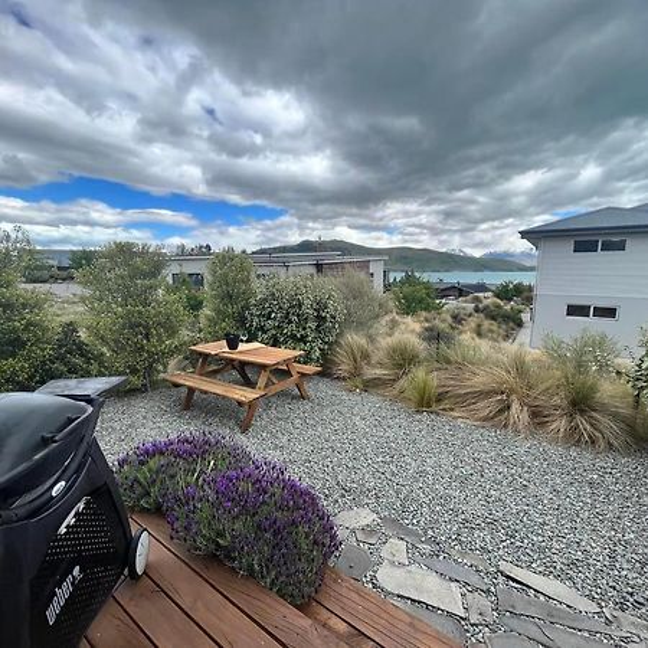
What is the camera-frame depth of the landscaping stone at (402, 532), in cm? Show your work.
Edges: (382, 522), (422, 539)
Actual size parallel to the image plane ≈ 25.8 cm
Apparent size = sqrt((422 - 382)^2 + (539 - 522)^2) = 43 px
Focal length ≈ 340 px
Depth = focal length * actual size / apparent size = 340 * 25.8 / 43 = 204.0 cm
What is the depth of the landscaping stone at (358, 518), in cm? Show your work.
Edges: (336, 523), (374, 513)
Actual size parallel to the image plane ≈ 24.3 cm
Apparent size = sqrt((374 - 336)^2 + (523 - 513)^2) = 39 px
Depth = focal length * actual size / apparent size = 340 * 24.3 / 39 = 211.8 cm
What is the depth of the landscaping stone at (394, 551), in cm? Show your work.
Edges: (381, 552), (407, 552)
Actual size parallel to the image plane ≈ 13.9 cm
Apparent size = 407 - 381 = 26 px
Depth = focal length * actual size / apparent size = 340 * 13.9 / 26 = 181.8 cm
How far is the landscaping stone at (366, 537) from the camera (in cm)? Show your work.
Edges: (355, 533), (378, 539)
Actual size parallel to the image plane ≈ 13.9 cm
Apparent size = sqrt((378 - 355)^2 + (539 - 533)^2) = 24 px
Depth = focal length * actual size / apparent size = 340 * 13.9 / 24 = 196.9 cm
